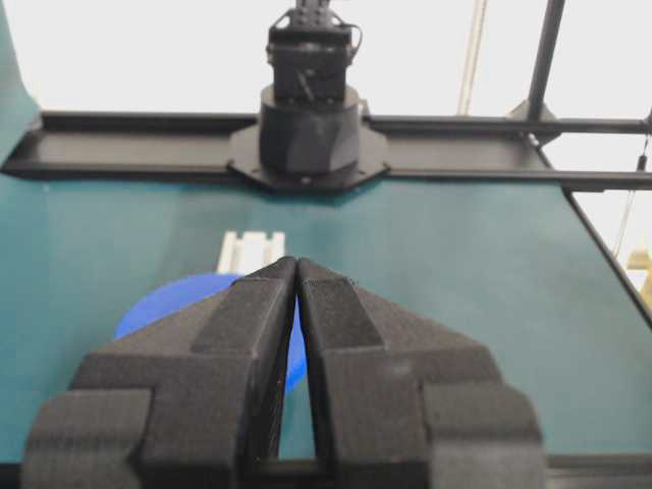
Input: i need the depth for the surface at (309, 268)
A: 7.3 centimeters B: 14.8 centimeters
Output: B: 14.8 centimeters
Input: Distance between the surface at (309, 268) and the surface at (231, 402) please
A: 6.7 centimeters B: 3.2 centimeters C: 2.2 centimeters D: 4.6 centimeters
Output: A: 6.7 centimeters
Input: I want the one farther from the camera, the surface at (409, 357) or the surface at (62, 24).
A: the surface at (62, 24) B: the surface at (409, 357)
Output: A: the surface at (62, 24)
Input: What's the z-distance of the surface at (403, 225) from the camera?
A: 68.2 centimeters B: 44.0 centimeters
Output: A: 68.2 centimeters
